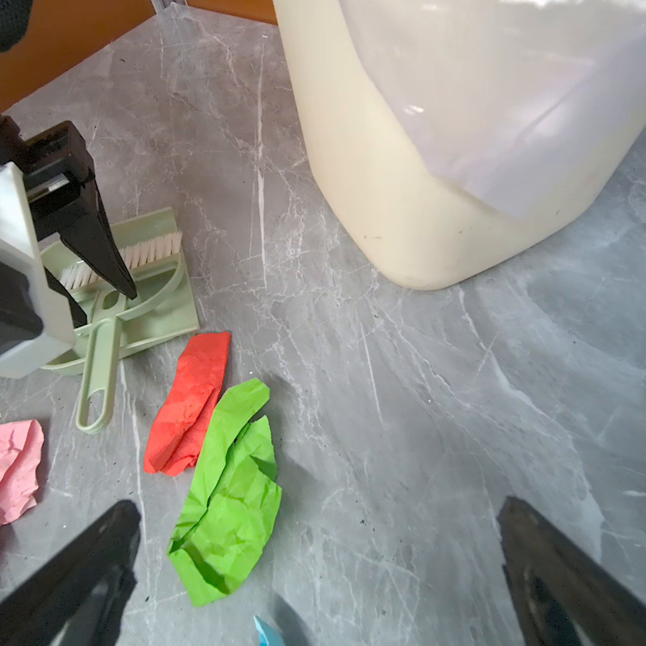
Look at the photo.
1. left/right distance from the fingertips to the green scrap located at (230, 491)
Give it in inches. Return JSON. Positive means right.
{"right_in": -1.8}
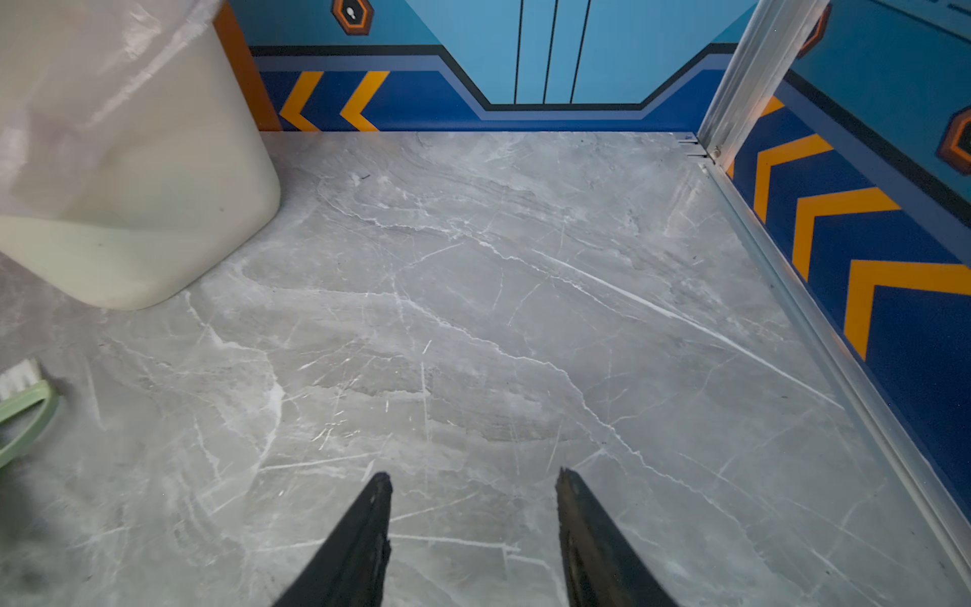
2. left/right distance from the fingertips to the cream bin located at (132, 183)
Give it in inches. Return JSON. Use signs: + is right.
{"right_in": -8.6}
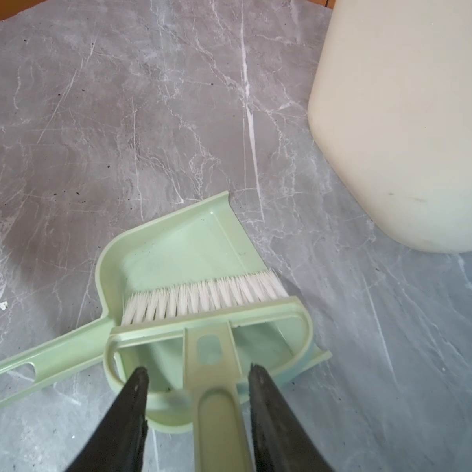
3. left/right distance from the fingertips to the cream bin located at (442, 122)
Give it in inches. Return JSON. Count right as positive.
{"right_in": 4.9}
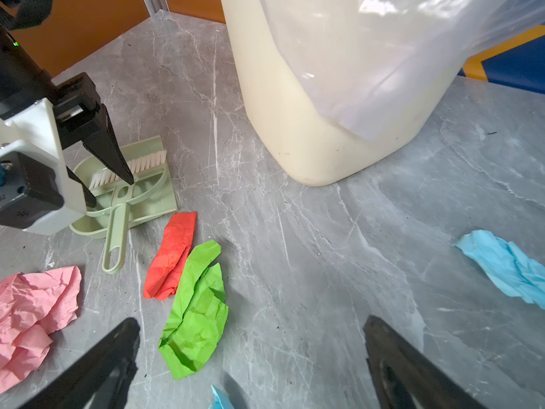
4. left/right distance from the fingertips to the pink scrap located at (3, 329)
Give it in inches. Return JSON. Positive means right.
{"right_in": -8.5}
